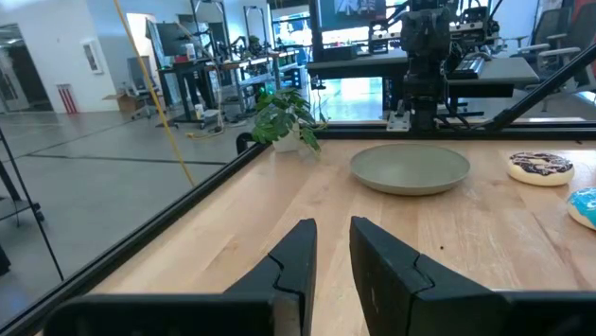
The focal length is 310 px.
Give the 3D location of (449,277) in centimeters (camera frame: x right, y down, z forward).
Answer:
(3.1, 2.2, 6.2)

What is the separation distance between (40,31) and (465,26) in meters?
6.09

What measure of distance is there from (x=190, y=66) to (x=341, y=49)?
3.25 metres

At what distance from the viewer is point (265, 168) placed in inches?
25.11

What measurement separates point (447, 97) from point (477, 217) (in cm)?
37.5

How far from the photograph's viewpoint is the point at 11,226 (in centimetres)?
215.5

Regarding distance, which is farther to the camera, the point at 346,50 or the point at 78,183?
the point at 78,183

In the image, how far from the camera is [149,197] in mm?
2328

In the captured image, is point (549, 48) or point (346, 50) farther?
point (549, 48)

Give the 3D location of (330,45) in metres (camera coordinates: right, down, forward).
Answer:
(0.128, -0.477, 1.200)

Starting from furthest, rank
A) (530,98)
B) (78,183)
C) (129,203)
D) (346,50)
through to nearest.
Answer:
1. (78,183)
2. (129,203)
3. (346,50)
4. (530,98)

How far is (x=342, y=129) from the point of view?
780 mm

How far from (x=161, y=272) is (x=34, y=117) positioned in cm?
613.2

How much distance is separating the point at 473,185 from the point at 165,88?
4443 mm

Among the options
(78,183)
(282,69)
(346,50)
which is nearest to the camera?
(346,50)

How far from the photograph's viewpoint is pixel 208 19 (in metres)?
3.96

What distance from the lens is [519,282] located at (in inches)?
11.39

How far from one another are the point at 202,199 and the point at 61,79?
580.8 centimetres

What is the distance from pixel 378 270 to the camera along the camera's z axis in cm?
7.5

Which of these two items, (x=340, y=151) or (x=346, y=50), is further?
(x=346, y=50)

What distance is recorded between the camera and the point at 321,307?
0.951ft

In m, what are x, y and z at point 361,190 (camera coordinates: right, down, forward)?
(0.104, 0.037, 0.499)

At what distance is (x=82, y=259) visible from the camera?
1.67 metres
